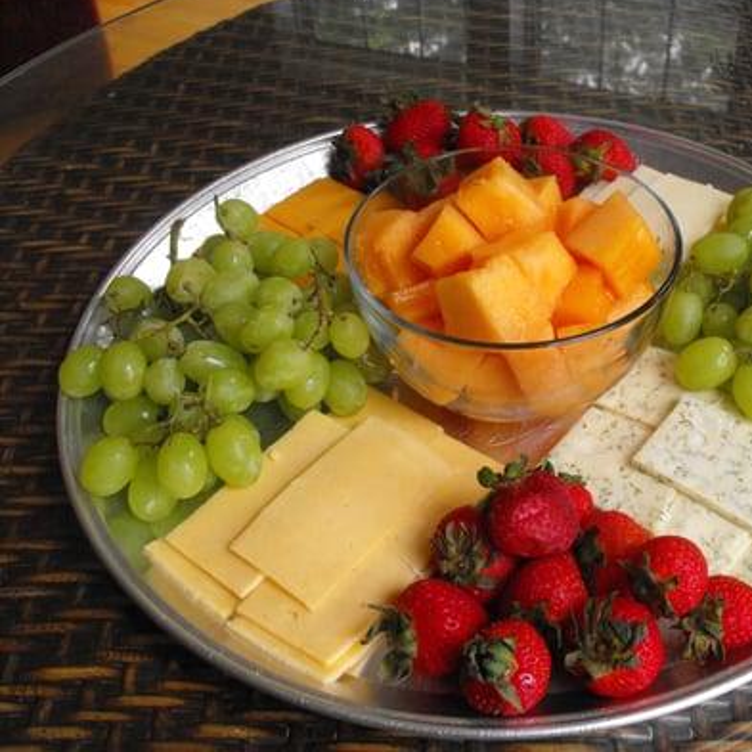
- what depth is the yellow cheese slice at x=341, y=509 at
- About 66.0 cm
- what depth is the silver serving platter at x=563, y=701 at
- About 60.6 cm
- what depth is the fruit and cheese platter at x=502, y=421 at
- About 73.8 cm
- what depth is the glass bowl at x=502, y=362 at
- About 69.3 cm
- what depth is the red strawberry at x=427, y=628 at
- About 60.7 cm
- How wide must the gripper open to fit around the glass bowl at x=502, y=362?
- About 14.3 cm
